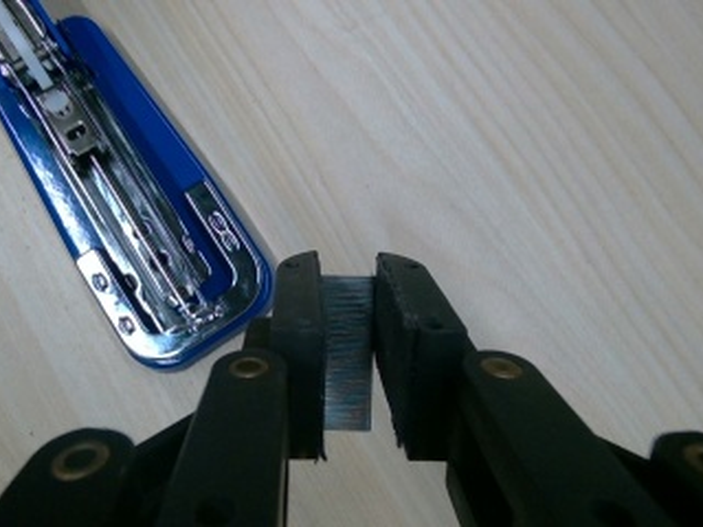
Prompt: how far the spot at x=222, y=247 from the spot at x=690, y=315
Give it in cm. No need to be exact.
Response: Approximately 18 centimetres.

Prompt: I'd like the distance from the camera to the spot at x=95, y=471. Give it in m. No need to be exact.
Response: It's about 0.05 metres away.

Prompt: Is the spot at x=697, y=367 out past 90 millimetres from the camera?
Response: yes

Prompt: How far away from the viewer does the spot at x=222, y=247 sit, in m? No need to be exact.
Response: Its depth is about 0.16 metres.

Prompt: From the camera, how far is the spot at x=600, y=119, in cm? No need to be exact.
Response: About 20 centimetres.

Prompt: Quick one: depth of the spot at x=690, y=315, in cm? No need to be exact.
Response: Its depth is about 19 centimetres.

